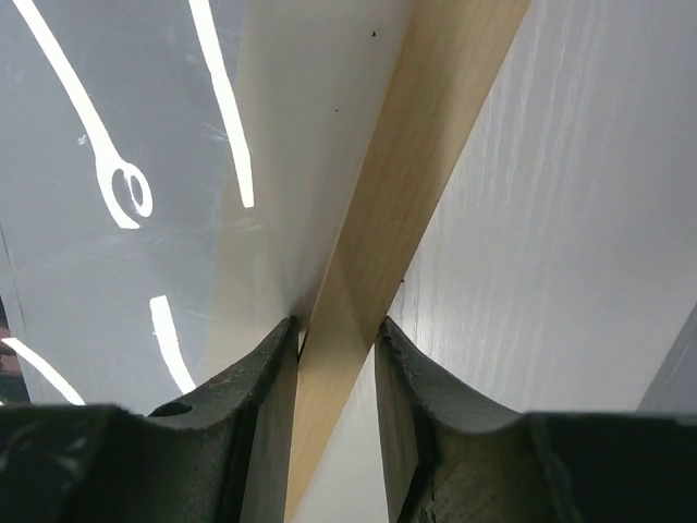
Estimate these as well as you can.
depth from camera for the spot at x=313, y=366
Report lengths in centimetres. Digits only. 14.4
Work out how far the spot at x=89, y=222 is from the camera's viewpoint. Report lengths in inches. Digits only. 4.9
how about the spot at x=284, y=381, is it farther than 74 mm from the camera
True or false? true
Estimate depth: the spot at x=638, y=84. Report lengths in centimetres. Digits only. 10.7
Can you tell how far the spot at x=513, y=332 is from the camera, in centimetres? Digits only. 16.2
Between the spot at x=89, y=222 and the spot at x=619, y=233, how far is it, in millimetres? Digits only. 163
